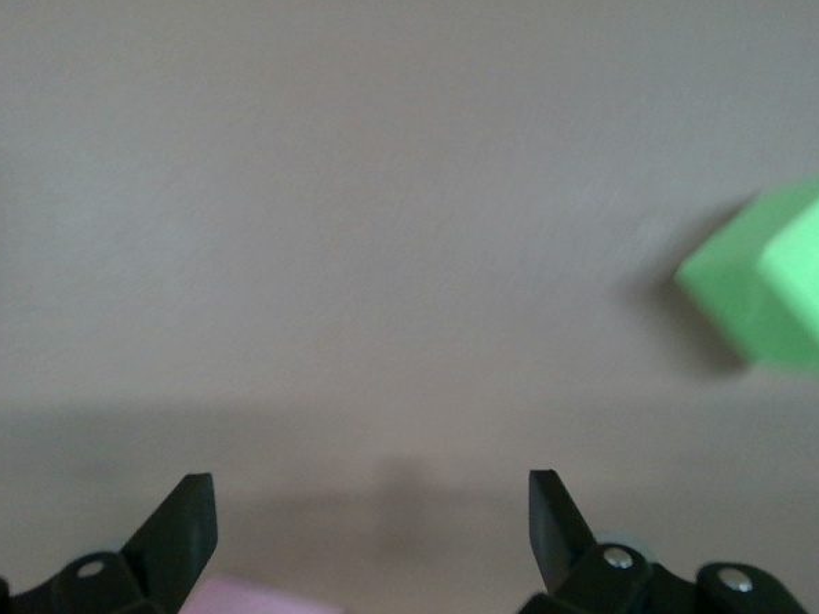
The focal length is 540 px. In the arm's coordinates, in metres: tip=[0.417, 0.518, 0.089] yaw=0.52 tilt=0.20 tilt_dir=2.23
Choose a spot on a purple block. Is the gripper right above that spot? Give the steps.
Purple block: pixel (219, 593)
Spot straight below the gripper: (390, 424)
Offset right in the image ≈ -0.082 m
Offset up in the image ≈ -0.080 m
Image right, in the arm's axes = (cos(yaw), sin(yaw)) = (cos(0.52), sin(0.52)) = (0.868, 0.497)
Image up, in the arm's axes = (-sin(yaw), cos(yaw)) = (-0.497, 0.868)
Move = offset right × image right + offset up × image up = -0.082 × (0.868, 0.497) + (-0.080) × (-0.497, 0.868) = (-0.031, -0.110) m
New position = tip + move = (0.417, 0.518) + (-0.031, -0.110) = (0.386, 0.408) m
Length of the move = √((-0.031)² + (-0.110)²) = 0.114 m
Lined up (within 0.02 m)? 0.114 ≥ 0.02, so no
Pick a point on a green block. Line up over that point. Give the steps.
Green block: pixel (768, 276)
Spot straight below the gripper: (390, 424)
Offset right in the image ≈ 0.149 m
Offset up in the image ≈ 0.065 m
Image right, in the arm's axes = (cos(yaw), sin(yaw)) = (cos(0.52), sin(0.52)) = (0.868, 0.497)
Image up, in the arm's axes = (-sin(yaw), cos(yaw)) = (-0.497, 0.868)
Move = offset right × image right + offset up × image up = 0.149 × (0.868, 0.497) + 0.065 × (-0.497, 0.868) = (0.097, 0.130) m
New position = tip + move = (0.417, 0.518) + (0.097, 0.130) = (0.514, 0.648) m
Length of the move = √(0.097² + 0.130²) = 0.162 m
Lined up to begin with (within 0.02 m)? 0.162 ≥ 0.02, so no
